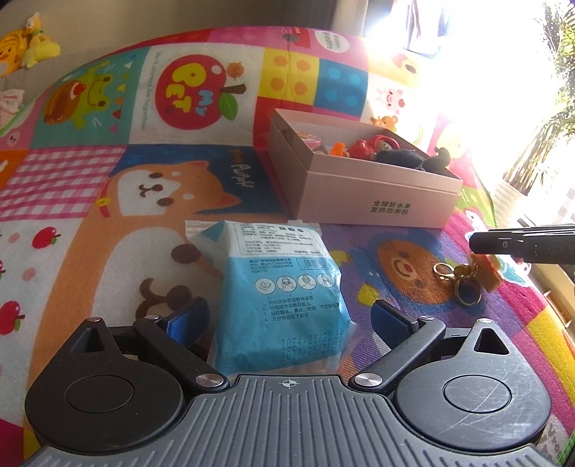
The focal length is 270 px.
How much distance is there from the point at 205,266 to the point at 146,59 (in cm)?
38.4

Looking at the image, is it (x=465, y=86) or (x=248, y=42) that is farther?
(x=465, y=86)

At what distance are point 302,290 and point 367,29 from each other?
2.656 ft

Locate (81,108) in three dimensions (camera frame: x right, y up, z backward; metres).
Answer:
(-0.332, 0.208, -0.299)

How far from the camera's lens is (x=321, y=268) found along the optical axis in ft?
0.460

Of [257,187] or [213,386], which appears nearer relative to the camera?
[213,386]

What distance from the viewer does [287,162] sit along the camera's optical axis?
27.8 centimetres

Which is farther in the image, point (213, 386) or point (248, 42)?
point (248, 42)

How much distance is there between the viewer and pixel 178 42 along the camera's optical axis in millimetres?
341

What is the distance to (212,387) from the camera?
2.31 inches

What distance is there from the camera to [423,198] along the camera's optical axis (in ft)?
0.853

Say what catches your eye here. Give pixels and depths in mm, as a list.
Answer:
- colourful mat (72, 201): 215 mm
- blue packet (284, 291): 124 mm

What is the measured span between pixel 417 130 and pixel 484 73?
2.007 meters

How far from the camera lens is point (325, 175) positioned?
8.79 inches

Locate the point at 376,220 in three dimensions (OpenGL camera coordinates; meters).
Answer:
(0.091, 0.017, -0.265)

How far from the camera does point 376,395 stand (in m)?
0.055

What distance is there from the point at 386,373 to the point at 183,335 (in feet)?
0.273

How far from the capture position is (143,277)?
0.167 metres
